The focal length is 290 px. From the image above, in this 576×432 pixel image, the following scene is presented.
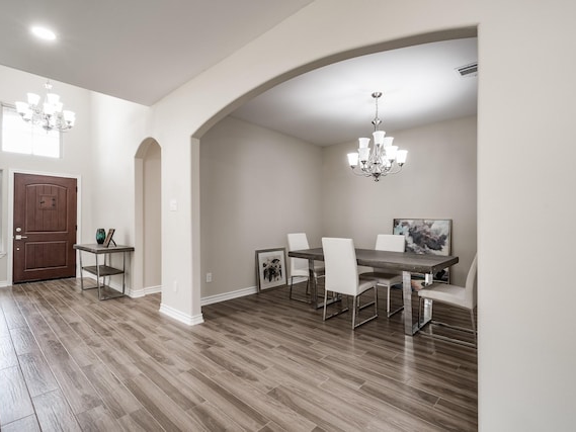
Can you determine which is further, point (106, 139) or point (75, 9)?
point (106, 139)

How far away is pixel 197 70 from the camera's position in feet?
10.1

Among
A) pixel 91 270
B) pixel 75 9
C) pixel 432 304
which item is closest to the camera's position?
pixel 75 9

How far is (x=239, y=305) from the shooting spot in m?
4.03

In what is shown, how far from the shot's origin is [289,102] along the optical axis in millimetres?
3797

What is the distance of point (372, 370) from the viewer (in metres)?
2.23

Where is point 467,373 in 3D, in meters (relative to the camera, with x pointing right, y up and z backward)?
(1.37, -1.21, -2.16)

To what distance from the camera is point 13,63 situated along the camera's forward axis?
2952mm

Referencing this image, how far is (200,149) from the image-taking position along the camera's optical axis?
4.09 m

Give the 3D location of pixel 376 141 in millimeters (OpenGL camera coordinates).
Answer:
(1047, 887, -3384)

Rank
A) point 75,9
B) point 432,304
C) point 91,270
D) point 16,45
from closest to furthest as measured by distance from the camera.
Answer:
point 75,9, point 16,45, point 432,304, point 91,270

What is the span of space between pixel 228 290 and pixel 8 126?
5033 millimetres

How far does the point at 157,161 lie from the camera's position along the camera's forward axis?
15.6 ft

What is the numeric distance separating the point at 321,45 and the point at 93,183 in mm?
5877

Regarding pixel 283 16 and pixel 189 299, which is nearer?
pixel 283 16

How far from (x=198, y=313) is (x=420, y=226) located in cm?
359

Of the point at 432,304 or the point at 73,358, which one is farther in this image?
the point at 432,304

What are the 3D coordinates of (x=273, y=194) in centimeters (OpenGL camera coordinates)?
(-24, 37, -505)

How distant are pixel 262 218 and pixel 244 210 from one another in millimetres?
387

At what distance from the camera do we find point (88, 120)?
6132mm

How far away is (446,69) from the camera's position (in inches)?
113

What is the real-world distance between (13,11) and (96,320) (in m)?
3.00

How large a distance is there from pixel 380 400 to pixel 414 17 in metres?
2.30
